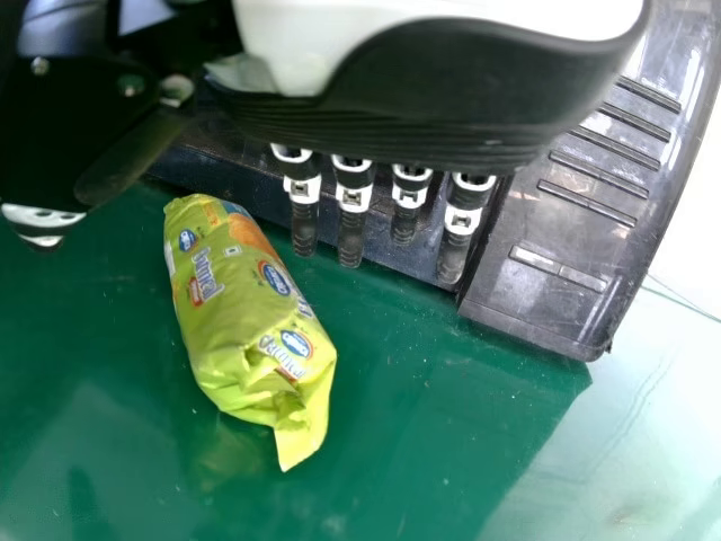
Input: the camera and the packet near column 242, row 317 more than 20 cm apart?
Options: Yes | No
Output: No
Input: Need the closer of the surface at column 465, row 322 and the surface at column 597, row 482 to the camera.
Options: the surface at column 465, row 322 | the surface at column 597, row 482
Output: the surface at column 597, row 482
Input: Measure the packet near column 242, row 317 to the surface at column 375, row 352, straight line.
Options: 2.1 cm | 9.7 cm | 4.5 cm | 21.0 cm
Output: 9.7 cm
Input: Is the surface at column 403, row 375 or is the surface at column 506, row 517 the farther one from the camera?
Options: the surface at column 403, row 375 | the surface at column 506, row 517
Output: the surface at column 403, row 375
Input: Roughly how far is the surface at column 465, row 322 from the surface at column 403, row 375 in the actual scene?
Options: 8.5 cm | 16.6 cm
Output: 8.5 cm
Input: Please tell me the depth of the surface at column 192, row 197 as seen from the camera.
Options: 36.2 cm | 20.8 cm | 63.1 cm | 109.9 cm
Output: 20.8 cm
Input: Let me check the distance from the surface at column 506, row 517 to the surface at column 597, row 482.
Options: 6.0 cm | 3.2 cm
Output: 6.0 cm
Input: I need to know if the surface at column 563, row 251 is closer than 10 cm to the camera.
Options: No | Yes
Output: No
